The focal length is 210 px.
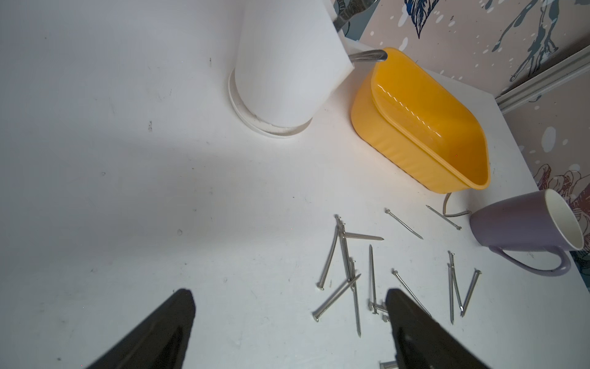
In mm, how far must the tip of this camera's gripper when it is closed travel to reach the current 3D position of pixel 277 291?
130

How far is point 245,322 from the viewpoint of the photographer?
19.2 cm

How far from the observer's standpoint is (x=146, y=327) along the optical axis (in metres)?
0.071

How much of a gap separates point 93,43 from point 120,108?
0.081 meters

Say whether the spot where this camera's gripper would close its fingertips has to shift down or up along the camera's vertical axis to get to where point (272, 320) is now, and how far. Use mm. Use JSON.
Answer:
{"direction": "down", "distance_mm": 77}

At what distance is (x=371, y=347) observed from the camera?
23.0cm

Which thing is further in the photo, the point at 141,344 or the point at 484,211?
the point at 484,211

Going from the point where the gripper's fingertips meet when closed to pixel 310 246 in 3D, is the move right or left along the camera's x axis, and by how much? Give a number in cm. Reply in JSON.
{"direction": "right", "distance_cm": 2.2}

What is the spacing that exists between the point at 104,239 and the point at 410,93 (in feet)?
1.559

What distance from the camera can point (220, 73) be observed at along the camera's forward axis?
275 mm

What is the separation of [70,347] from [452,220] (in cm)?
49.1

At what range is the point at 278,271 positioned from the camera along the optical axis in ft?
0.718

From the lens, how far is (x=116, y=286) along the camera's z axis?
16.7 cm

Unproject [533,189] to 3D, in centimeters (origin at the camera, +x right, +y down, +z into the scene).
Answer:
(61.8, 2.1, 52.6)

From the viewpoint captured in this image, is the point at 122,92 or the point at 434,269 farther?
the point at 434,269

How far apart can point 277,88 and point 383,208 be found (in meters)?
0.221

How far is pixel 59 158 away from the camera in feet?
0.591

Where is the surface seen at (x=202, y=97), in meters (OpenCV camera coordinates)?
(-0.110, -0.095, 0.253)

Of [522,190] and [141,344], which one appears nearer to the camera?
[141,344]

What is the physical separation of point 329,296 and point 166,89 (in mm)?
289

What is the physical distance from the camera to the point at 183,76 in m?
0.253

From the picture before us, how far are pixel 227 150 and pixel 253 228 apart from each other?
0.090 m

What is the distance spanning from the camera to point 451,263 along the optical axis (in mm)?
322

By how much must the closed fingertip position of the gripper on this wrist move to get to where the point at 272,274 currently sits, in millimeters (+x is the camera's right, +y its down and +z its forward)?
(-20, 41, 120)

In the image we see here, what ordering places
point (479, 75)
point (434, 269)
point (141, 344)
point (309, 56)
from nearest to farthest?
point (141, 344)
point (309, 56)
point (434, 269)
point (479, 75)

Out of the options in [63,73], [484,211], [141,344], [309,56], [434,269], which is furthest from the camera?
[484,211]

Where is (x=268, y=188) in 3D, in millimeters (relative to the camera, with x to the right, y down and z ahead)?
(-28, 8, 247)
